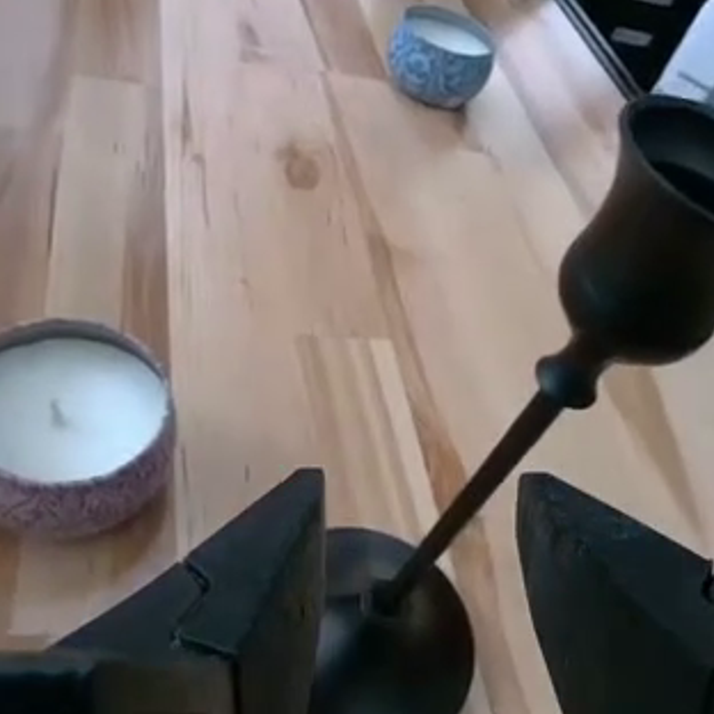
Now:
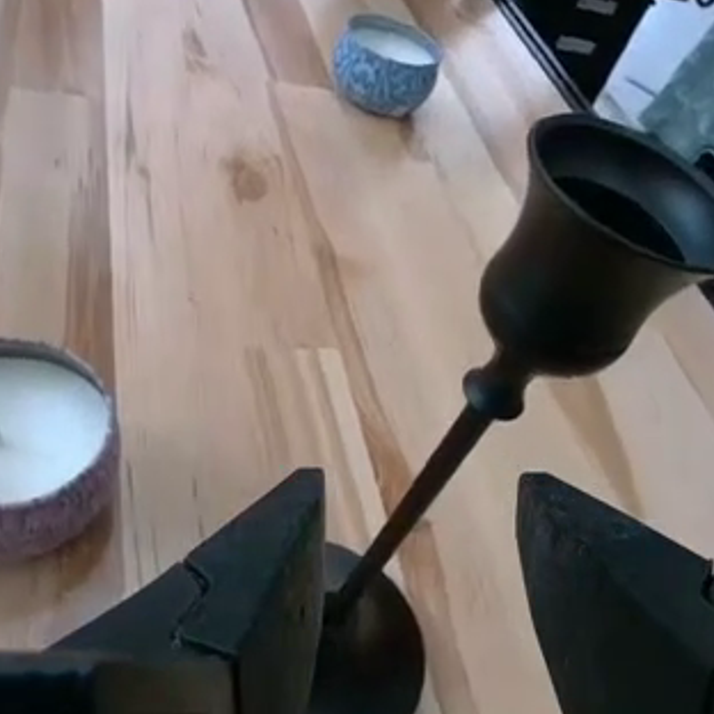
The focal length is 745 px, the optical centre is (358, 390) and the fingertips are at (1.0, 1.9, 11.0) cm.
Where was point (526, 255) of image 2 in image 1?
[611, 236]
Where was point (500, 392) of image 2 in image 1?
[573, 379]
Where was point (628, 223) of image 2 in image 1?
out of view
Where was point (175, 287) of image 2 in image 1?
[228, 273]
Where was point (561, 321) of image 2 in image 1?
[644, 305]
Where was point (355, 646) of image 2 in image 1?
[409, 636]
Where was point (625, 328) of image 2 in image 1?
[712, 314]
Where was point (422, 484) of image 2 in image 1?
[486, 472]
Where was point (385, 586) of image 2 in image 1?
[438, 579]
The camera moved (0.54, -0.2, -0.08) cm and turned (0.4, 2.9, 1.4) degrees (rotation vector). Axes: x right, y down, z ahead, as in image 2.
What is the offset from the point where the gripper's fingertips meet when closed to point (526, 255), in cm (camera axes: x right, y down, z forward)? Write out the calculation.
In image 1: (611, 236)
Lens distortion: small
Corrected for the turn = (611, 236) rotated by (-0.4, -2.9, -1.4) degrees = (566, 238)
Disparity in x = 566 - 526 = 40 px
Pixels from centre = 566 - 358 = 208 px
Depth = (focal length * move right - pixels from centre * move ahead) / disparity = (745 * 0.54 - 208 * (-0.08)) / 40 = (402.3 - (-16.64)) / 40 = 418.94 / 40 = 10.5 cm
Right of the camera = (x - centre x) * depth / focal length = (526 - 358) * 10.5 / 745 = 2.4 cm
Down from the camera = (y - centre y) * depth / focal length = (255 - 390) * 10.5 / 745 = -1.9 cm
From the fingertips = (right, down, depth) - fingertips = (2.4, -1.9, 10.5) - (1.0, 1.9, 11.0) = (1.4, -3.8, -0.5) cm
Between the fingers? no
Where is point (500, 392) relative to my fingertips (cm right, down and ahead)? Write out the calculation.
In image 1: (573, 379)
Lens distortion: small
Corrected for the turn = (573, 379) rotated by (-0.4, -2.9, -1.4) degrees = (532, 380)
Disparity in x = 532 - 500 = 32 px
Pixels from centre = 532 - 358 = 174 px
Depth = (focal length * move right - pixels from centre * move ahead) / disparity = (745 * 0.54 - 174 * (-0.08)) / 32 = (402.3 - (-13.92)) / 32 = 416.22 / 32 = 13.0 cm
Right of the camera = (x - centre x) * depth / focal length = (500 - 358) * 13.0 / 745 = 2.5 cm
Down from the camera = (y - centre y) * depth / focal length = (392 - 390) * 13.0 / 745 = 0.0 cm
From the fingertips = (right, down, depth) - fingertips = (2.5, 0.0, 13.0) - (1.0, 1.9, 11.0) = (1.5, -1.9, 2.0) cm
Between the fingers? no
